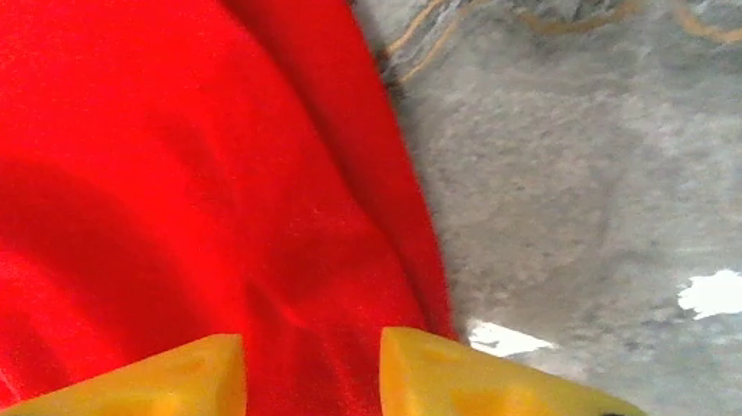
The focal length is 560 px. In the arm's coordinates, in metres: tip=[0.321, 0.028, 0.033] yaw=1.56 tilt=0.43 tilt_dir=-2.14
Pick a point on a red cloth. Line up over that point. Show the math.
Red cloth: pixel (124, 150)
Spot straight below the gripper: (338, 319)
Error right in the picture ≈ -0.044 m
Error up in the picture ≈ 0.031 m
Picture right, in the arm's axes = (cos(yaw), sin(yaw)) = (cos(1.56), sin(1.56)) = (0.011, 1.000)
Picture up, in the arm's axes = (-sin(yaw), cos(yaw)) = (-1.000, 0.011)
Move = error right × picture right + error up × picture up = -0.044 × (0.011, 1.000) + 0.031 × (-1.000, 0.011) = (-0.031, -0.044) m
Goal = tip + move = (0.321, 0.028) + (-0.031, -0.044) = (0.290, -0.016) m
Length of the move = √((-0.031)² + (-0.044)²) = 0.054 m
Lined up before moving (within 0.02 m)? 0.054 ≥ 0.02, so no
